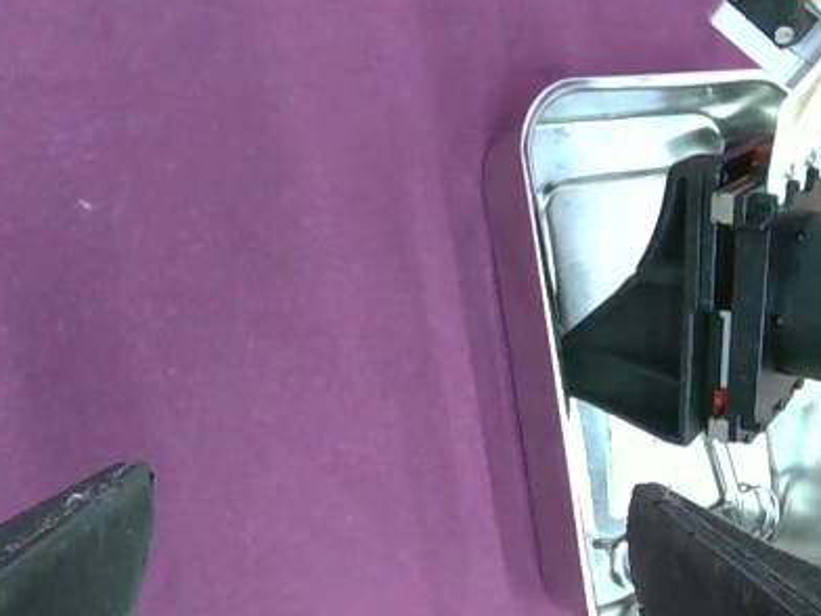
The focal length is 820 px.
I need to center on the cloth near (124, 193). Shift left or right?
left
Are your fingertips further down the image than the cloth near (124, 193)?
Yep.
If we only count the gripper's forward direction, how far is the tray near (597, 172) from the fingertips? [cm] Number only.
23.9
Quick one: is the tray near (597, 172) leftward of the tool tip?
Nope.
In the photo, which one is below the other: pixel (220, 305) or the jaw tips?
The jaw tips.
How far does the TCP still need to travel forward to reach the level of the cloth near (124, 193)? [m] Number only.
0.160
